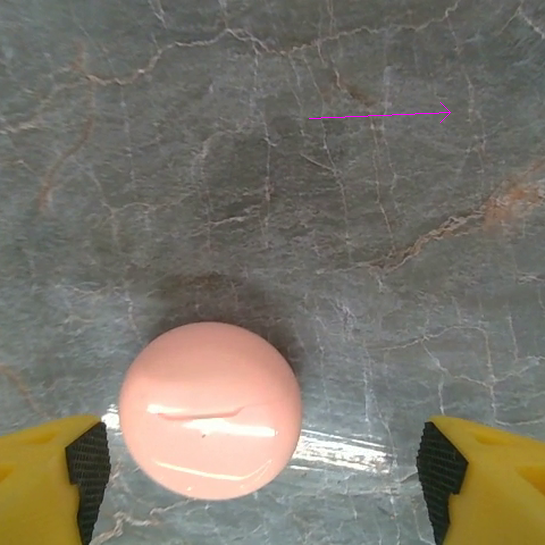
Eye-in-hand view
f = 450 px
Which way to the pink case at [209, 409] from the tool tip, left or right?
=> left
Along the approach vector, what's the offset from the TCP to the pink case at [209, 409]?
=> 0.015m
